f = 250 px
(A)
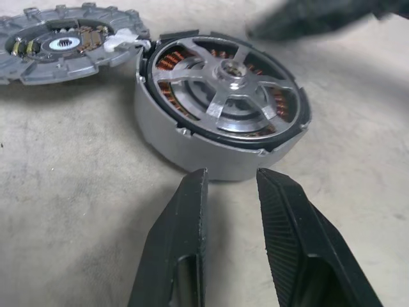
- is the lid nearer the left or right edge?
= left
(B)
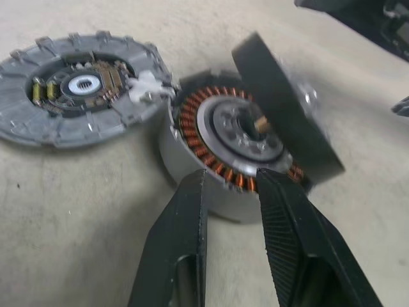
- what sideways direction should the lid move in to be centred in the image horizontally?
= left
